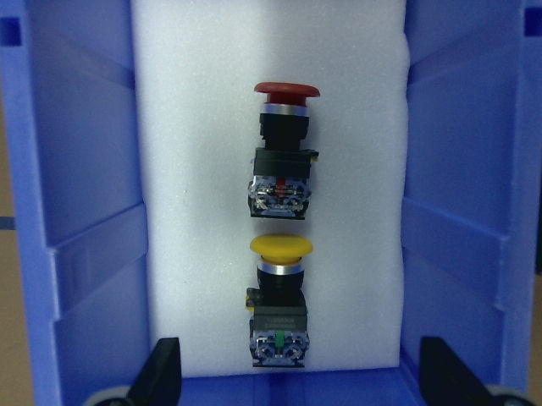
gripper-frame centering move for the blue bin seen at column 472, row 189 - right 77 millimeters and up 62 millimeters
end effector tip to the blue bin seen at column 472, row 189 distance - 102 millimeters
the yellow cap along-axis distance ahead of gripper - 76 millimeters
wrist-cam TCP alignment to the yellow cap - left 11 millimeters and up 23 millimeters
